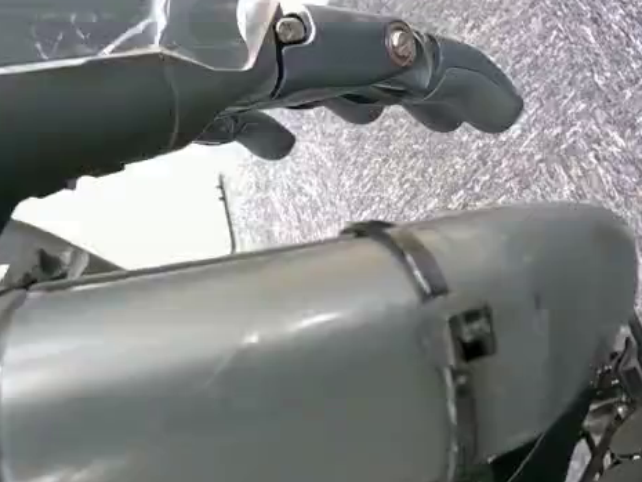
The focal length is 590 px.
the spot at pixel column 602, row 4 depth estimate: 74.4 centimetres.
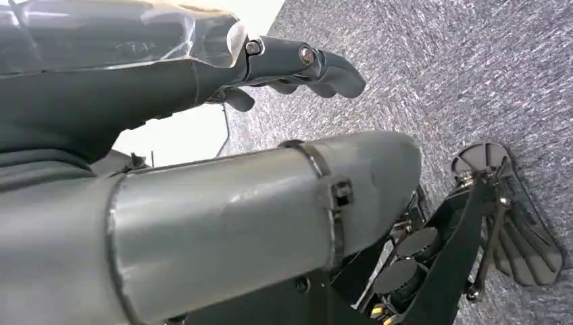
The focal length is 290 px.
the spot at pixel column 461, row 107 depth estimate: 62.4 centimetres.
